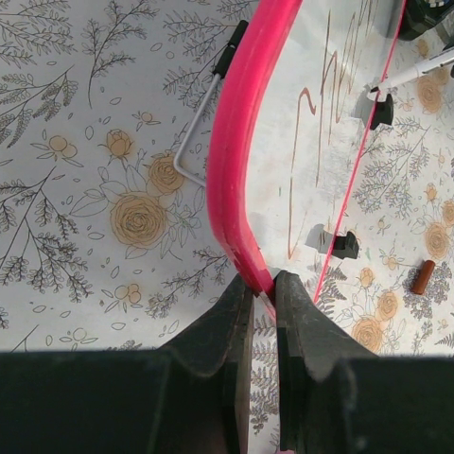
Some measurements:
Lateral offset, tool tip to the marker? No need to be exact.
0.13 m to the right
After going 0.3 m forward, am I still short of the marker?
no
